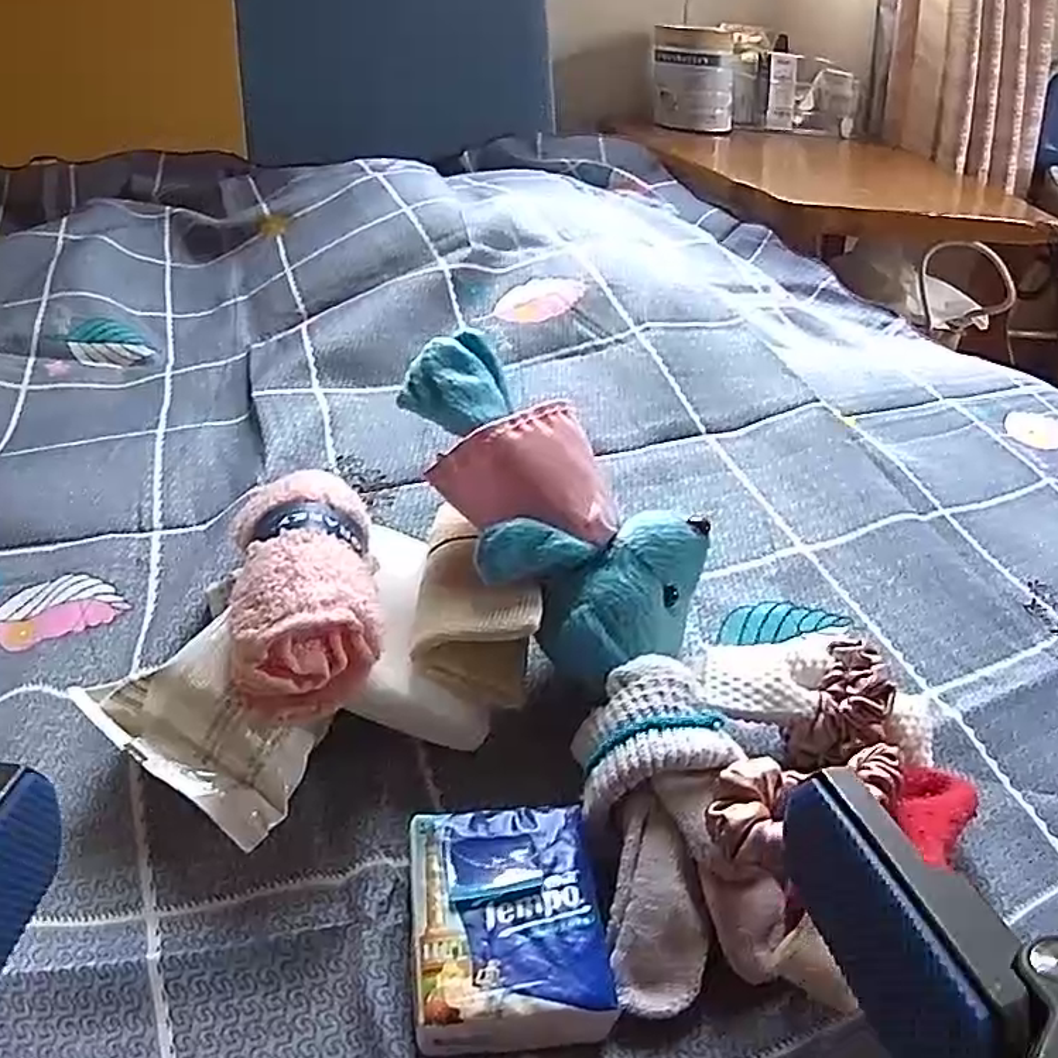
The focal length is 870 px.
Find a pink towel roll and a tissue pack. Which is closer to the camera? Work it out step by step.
Pink towel roll: pixel (304, 596), depth ~ 26.5 cm
Tissue pack: pixel (509, 940), depth ~ 21.3 cm
Depths: 21.3 < 26.5
Closer: tissue pack
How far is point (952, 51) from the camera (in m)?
1.105
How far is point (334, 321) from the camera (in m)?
0.564
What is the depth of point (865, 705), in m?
0.263
